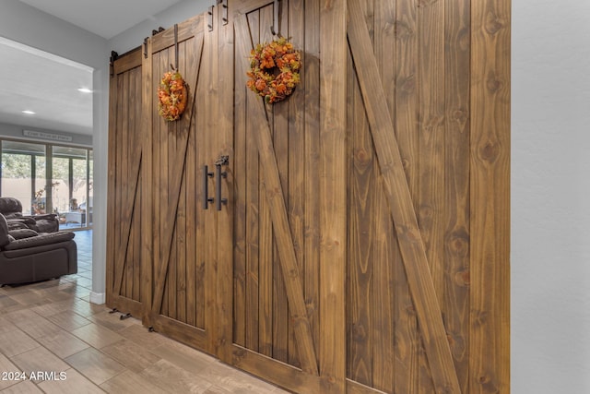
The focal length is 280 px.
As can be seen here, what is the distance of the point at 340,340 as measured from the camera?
1.55 m

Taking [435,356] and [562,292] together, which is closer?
[562,292]

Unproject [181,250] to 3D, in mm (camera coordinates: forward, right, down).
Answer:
(2287, -923, 433)

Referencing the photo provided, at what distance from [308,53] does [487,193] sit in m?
1.19

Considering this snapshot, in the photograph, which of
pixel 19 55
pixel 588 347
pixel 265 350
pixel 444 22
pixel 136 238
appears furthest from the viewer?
pixel 19 55

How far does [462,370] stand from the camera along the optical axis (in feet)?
4.19

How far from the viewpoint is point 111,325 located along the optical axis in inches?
99.7

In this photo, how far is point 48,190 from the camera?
26.1 feet

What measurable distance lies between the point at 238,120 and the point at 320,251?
104 centimetres

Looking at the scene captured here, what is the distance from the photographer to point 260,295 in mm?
1840

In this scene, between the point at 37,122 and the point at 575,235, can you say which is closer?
the point at 575,235

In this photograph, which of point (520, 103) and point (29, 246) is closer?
point (520, 103)

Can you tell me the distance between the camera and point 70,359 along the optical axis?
6.58 ft

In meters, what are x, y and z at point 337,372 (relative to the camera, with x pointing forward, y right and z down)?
(1.55, 0.24, 0.96)

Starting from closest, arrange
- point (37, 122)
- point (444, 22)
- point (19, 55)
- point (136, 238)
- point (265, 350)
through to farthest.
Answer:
point (444, 22), point (265, 350), point (136, 238), point (19, 55), point (37, 122)

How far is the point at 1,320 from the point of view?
8.54ft

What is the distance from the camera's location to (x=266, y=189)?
1.79 m

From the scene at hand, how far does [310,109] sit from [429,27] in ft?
2.27

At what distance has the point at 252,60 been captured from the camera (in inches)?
68.0

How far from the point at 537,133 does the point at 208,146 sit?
1881 mm

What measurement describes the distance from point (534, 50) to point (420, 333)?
1304 millimetres

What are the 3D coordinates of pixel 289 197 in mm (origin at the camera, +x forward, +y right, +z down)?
(1740, -37, 0)

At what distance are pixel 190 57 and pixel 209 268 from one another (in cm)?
165
